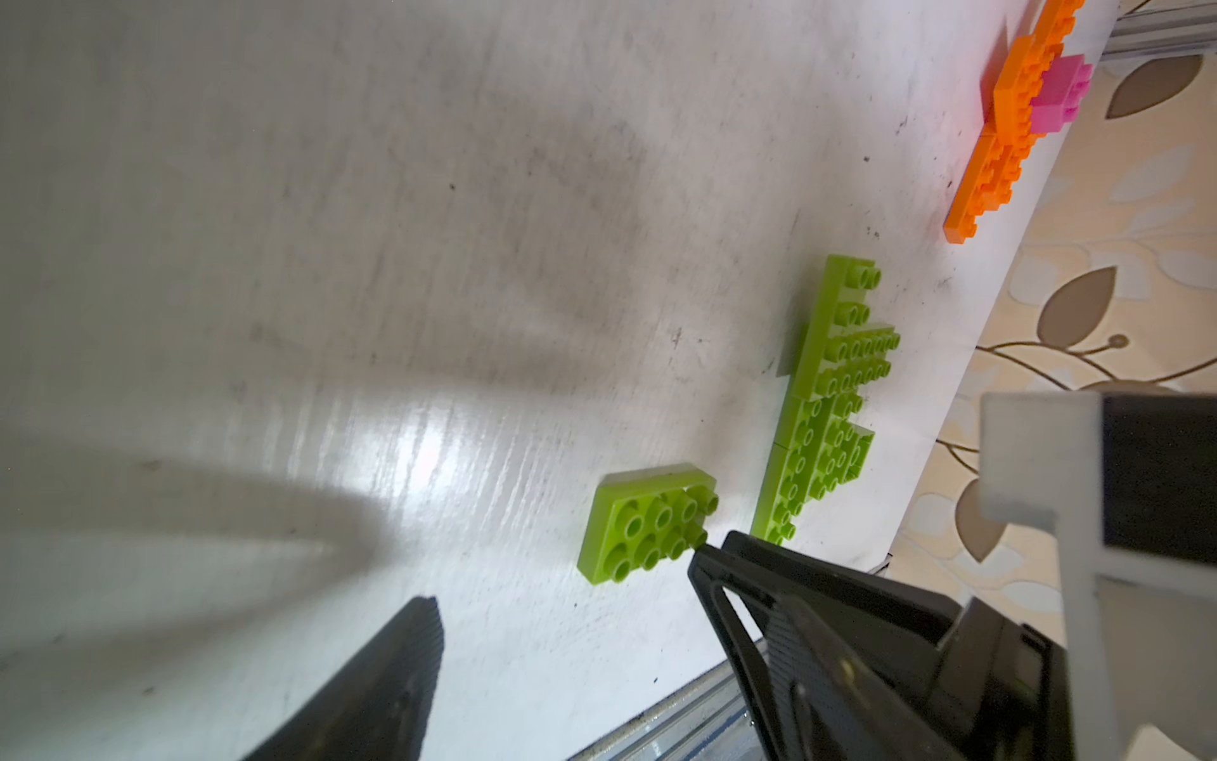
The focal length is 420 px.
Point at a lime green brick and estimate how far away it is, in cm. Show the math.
Position in the image: (648, 513)
Endpoints: (642, 478), (651, 568)
Span in pixels = √((651 - 642)² + (568 - 478)²) = 90 px
Real span ≈ 3.6 cm
Depth = focal length · real span / span in pixels = 420 · 3.6 / 90 = 16.8 cm
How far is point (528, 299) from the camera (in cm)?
10.8
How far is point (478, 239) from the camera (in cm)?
9.5
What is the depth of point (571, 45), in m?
0.095
